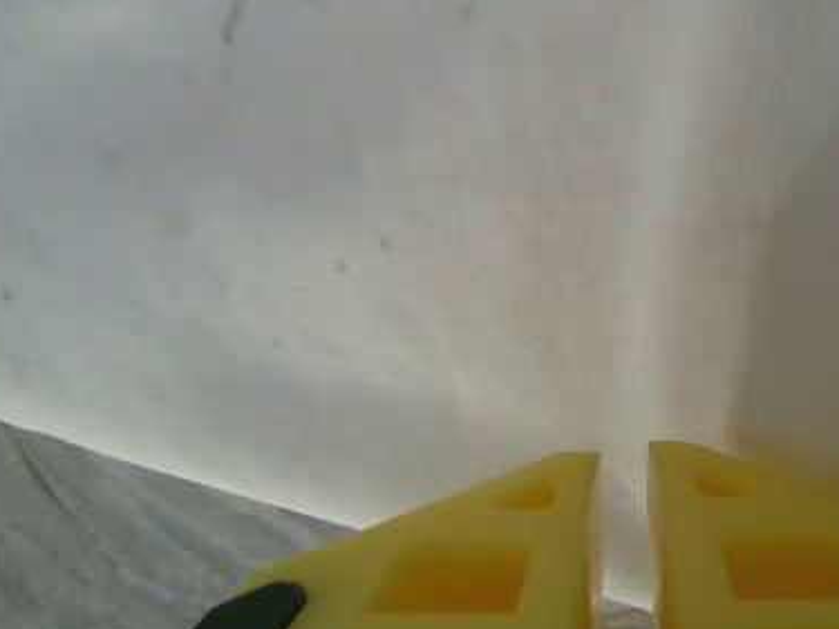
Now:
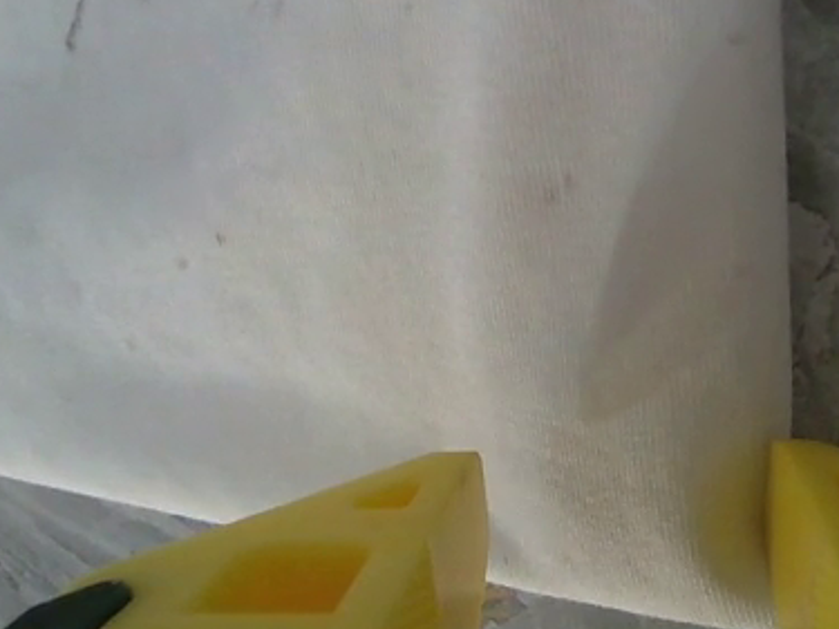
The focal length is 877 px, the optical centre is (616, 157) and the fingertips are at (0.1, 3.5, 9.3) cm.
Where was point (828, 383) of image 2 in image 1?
out of view
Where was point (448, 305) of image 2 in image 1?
[629, 325]
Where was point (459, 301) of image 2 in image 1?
[642, 322]
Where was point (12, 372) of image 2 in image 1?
[149, 361]
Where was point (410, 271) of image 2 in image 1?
[590, 289]
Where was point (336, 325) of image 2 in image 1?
[502, 339]
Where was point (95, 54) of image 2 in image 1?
[254, 48]
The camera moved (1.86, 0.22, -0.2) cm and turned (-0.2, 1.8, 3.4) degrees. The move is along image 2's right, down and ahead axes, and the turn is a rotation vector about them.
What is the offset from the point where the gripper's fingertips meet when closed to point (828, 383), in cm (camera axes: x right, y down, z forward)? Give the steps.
Match in image 1: out of view, so can't triangulate
Depth by eye ≈ 9.6 cm
Right of the camera = (x - centre x) · depth / focal length = (828 - 616) · 9.6 / 877 = 2.3 cm
Down from the camera = (y - centre y) · depth / focal length = (383 - 157) · 9.6 / 877 = 2.5 cm
From the fingertips = (right, down, depth) - fingertips = (2.3, 2.5, 9.6) - (0.1, 3.5, 9.3) = (2.2, -1.0, 0.3) cm
If I closed now, would that point be between the fingertips? maybe
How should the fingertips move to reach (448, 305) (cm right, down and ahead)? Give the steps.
Match in image 1: (629, 325)
Lens distortion: small
Without the rotation = (629, 325) rotated by (0.2, -1.8, -3.4) degrees = (611, 322)
Disparity in x = 611 - 448 = 163 px
Pixels from centre = 611 - 616 = -5 px
Depth = (focal length · move right - pixels from centre · move ahead) / disparity = (877 · 1.86 - (-5) · (-0.2)) / 163 = (1631.22 - 1) / 163 = 1630.22 / 163 = 10.0 cm
Right of the camera = (x - centre x) · depth / focal length = (448 - 616) · 10.0 / 877 = -1.9 cm
Down from the camera = (y - centre y) · depth / focal length = (305 - 157) · 10.0 / 877 = 1.7 cm
From the fingertips = (right, down, depth) - fingertips = (-1.9, 1.7, 10.0) - (0.1, 3.5, 9.3) = (-2.0, -1.8, 0.7) cm
If I closed now, would that point be between the fingertips? maybe
